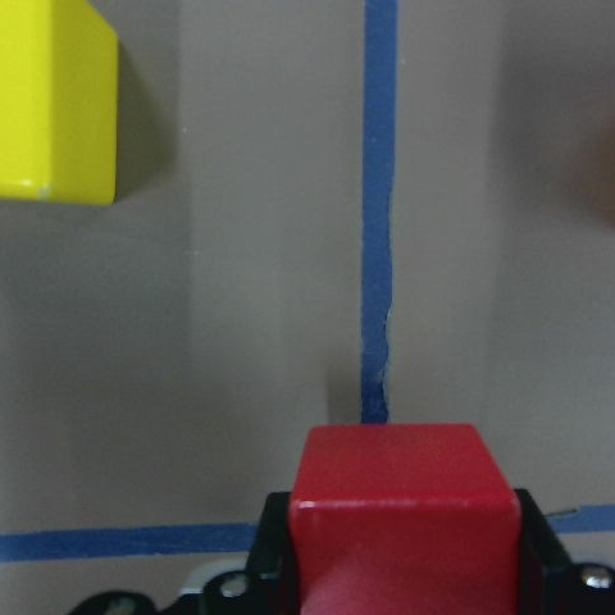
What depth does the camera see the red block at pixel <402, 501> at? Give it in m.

0.129

